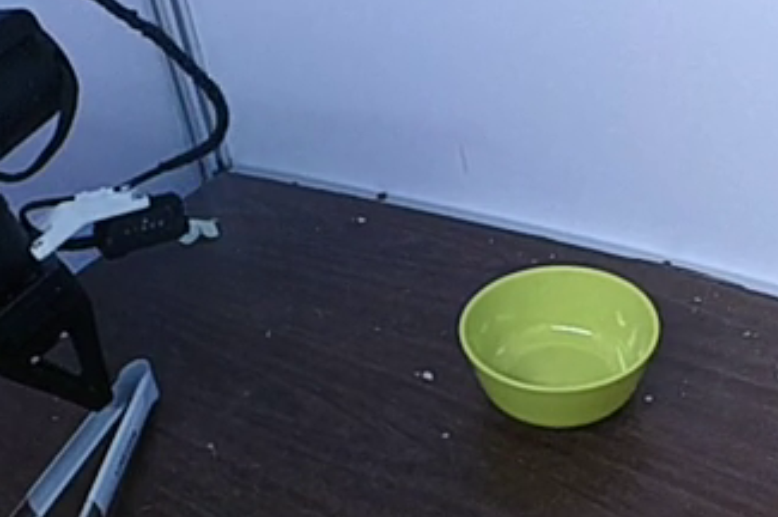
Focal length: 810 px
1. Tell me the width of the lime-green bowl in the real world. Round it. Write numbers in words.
Eleven centimetres
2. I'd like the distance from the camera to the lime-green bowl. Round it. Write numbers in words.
Forty-nine centimetres
